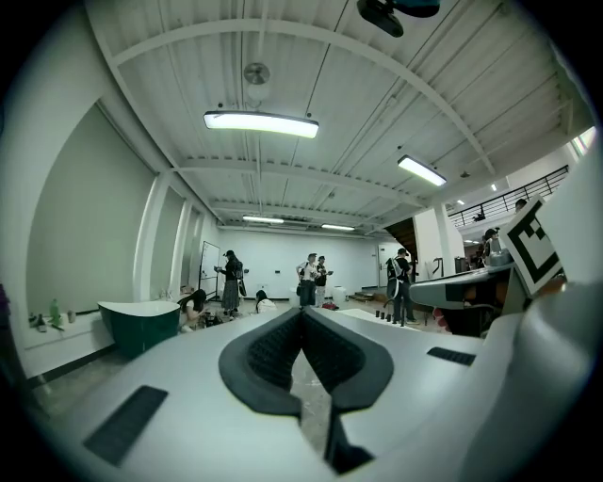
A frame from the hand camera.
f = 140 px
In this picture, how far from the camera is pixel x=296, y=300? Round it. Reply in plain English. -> Its depth is about 4.6 m.
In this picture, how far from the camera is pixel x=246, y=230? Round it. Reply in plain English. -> Its depth is about 5.0 m.
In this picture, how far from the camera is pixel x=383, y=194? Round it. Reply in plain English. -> Its depth is about 2.9 m.
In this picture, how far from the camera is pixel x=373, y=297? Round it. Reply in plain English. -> Its depth is about 5.1 m.
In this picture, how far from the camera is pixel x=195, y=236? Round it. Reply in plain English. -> Its depth is about 3.6 m.
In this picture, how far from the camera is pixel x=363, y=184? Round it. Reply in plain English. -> Its depth is about 2.8 m.
